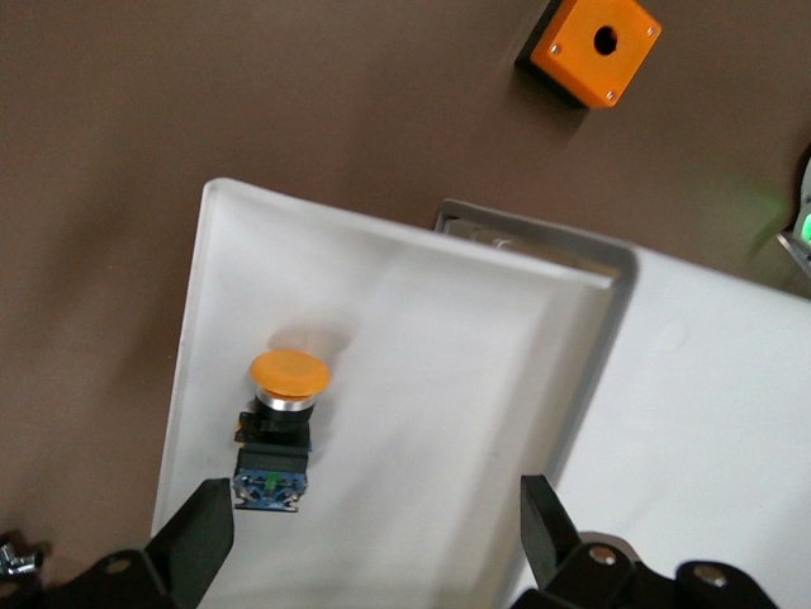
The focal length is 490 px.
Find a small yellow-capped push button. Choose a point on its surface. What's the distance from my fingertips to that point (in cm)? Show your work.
Where the fingertips would meet: at (376, 485), depth ≈ 16.4 cm
Small yellow-capped push button: at (292, 374), depth ≈ 24.3 cm
Forward = object depth − fingertip depth = 24.3 − 16.4 = 7.9 cm
Right of the fingertips ≈ -4.7 cm
Down from the fingertips ≈ -2.6 cm
Total distance = √(forward² + right² + down²) = √(7.9² + (-4.7)² + (-2.6)²) = 9.6 cm
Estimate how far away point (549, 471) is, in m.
0.253
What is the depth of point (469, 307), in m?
0.268
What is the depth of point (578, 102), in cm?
44.8
